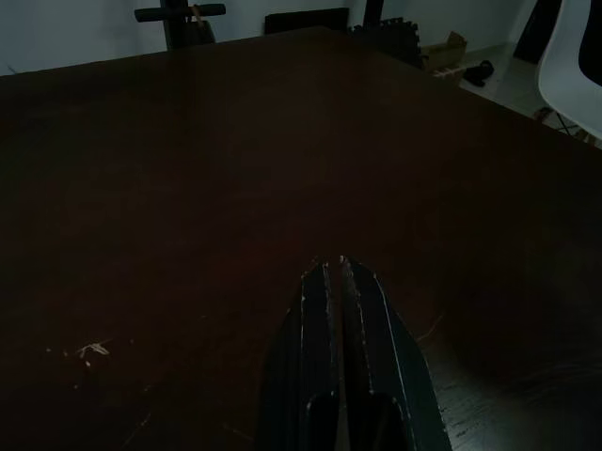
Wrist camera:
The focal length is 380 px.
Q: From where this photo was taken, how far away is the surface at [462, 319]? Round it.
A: 22 cm
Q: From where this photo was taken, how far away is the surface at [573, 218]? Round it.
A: 30 cm
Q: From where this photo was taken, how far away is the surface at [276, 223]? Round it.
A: 27 cm
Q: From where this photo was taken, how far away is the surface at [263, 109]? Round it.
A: 41 cm
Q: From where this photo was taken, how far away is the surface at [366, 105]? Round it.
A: 43 cm
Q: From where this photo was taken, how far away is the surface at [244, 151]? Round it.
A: 34 cm
